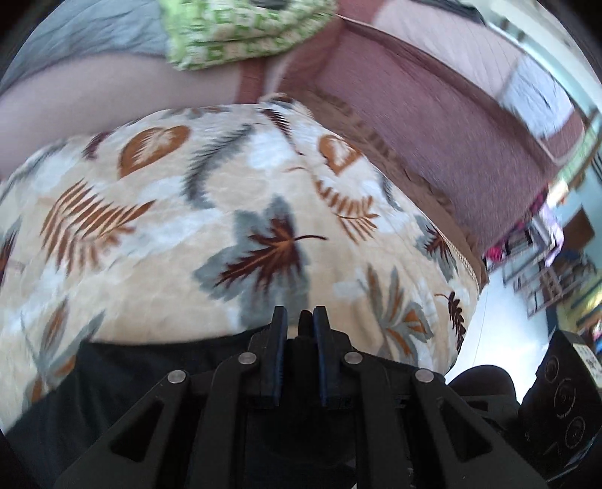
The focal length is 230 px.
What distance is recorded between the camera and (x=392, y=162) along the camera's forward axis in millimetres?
529

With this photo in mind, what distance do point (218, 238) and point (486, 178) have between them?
1.898 ft

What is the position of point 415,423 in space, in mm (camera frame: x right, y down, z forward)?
(35, 53, 50)

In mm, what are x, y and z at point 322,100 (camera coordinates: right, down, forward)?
(66, -442, 567)

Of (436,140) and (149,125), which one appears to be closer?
(149,125)

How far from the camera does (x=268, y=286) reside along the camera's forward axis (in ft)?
0.754

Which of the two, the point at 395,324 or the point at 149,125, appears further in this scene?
the point at 149,125

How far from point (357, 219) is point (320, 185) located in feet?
0.276

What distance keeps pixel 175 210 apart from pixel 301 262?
0.160 m

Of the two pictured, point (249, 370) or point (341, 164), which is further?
point (341, 164)

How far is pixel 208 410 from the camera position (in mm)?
51

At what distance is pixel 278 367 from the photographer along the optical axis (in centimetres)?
7.5

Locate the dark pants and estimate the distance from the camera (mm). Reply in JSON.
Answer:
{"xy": [124, 380], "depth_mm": 115}

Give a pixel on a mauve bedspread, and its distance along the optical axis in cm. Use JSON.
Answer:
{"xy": [432, 124], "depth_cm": 44.1}

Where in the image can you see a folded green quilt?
(240, 34)

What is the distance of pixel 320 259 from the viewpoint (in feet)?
0.849

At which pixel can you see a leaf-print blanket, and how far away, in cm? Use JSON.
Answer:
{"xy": [263, 210], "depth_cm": 28.6}

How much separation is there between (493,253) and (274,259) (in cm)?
137.2

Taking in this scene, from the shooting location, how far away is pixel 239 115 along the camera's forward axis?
43.5 centimetres

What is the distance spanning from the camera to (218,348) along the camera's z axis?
0.539 ft

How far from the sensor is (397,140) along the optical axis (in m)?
0.512
